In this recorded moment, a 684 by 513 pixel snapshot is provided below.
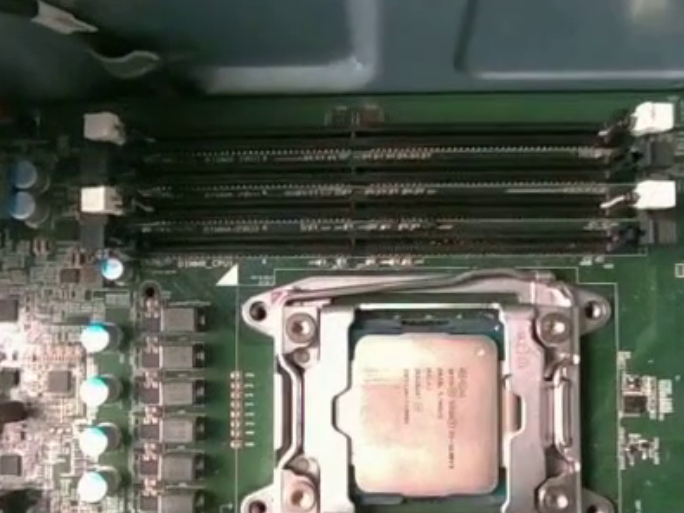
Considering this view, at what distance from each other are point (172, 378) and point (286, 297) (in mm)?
39

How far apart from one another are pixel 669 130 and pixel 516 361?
0.236 ft

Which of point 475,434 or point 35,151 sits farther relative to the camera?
point 35,151

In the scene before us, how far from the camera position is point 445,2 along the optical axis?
15.7 cm

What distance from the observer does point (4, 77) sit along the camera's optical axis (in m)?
0.19

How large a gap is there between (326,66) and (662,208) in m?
0.10

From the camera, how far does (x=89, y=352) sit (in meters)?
0.20

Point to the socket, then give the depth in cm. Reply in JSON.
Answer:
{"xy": [430, 413], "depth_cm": 18.1}

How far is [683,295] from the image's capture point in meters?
0.19

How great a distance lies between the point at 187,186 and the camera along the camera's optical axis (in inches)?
7.93

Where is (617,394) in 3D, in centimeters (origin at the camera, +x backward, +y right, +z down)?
(-18.7, 7.7, 3.8)

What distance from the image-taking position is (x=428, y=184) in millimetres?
198

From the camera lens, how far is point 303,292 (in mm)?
192

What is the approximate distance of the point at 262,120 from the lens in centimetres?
20.4

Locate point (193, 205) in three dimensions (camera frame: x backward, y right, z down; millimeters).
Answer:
(-199, -42, -14)

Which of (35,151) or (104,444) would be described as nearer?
(104,444)

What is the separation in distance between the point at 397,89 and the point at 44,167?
106 millimetres
